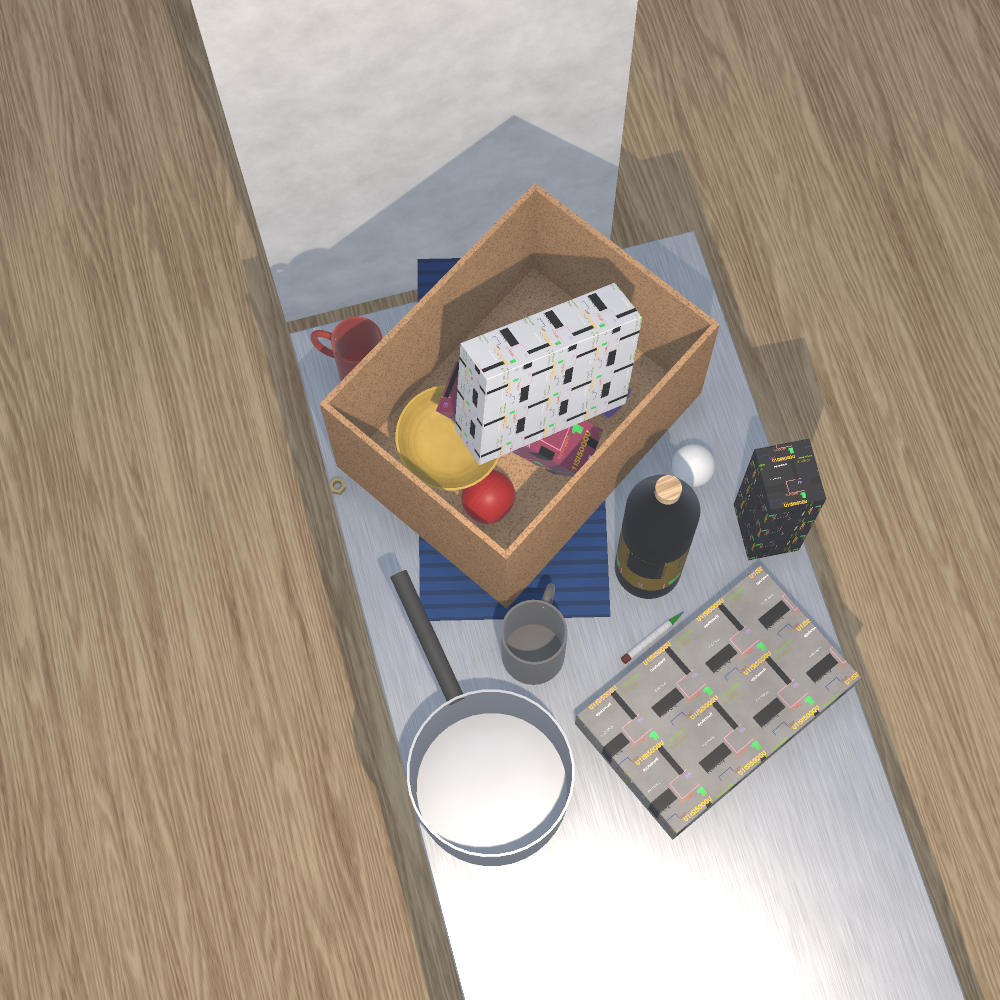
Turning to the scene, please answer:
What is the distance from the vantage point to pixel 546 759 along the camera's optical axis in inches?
84.84

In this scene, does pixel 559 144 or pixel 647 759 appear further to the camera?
pixel 559 144

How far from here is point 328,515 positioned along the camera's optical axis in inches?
115.49

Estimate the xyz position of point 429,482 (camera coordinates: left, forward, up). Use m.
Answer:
(0.090, 2.195, 0.022)

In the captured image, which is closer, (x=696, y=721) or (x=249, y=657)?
(x=696, y=721)

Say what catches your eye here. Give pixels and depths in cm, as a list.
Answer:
- pen [649, 639]: 219.8 cm
- mug [534, 640]: 220.5 cm

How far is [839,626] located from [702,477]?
739 millimetres

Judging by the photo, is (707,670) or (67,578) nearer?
(707,670)

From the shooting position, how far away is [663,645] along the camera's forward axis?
7.045 feet

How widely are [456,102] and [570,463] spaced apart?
0.662 meters

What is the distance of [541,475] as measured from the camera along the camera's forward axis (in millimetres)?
2277

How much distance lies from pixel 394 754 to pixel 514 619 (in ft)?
2.368

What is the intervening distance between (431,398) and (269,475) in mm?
803

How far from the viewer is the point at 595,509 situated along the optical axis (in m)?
2.259

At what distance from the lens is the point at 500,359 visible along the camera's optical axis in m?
1.959

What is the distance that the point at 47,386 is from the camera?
118.68 inches

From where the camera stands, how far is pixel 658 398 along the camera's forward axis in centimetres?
210.7

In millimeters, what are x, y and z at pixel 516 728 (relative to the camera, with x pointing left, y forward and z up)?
(-21, 2168, -289)
